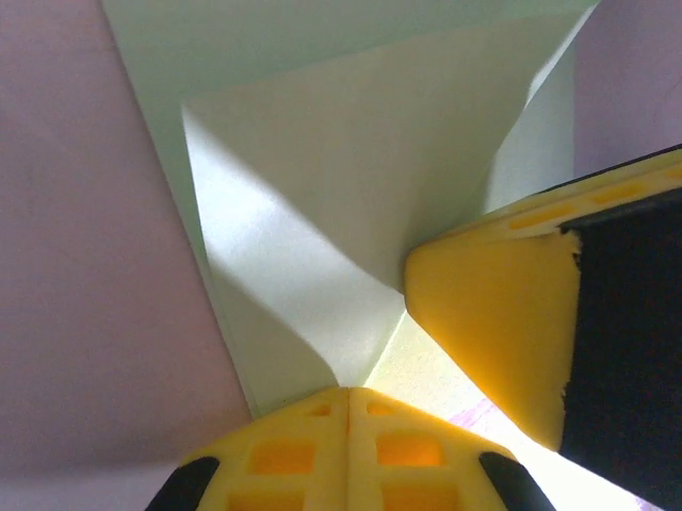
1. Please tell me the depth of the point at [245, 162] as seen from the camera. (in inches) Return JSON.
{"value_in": 2.8}
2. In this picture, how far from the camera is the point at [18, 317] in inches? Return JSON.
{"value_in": 2.4}
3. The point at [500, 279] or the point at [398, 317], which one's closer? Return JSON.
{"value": "point at [500, 279]"}
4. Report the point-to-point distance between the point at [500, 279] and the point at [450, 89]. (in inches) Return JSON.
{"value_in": 1.7}
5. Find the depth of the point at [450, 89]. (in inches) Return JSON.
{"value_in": 3.4}
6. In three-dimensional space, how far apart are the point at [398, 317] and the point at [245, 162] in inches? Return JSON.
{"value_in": 1.9}
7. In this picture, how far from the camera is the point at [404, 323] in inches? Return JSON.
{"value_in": 3.8}
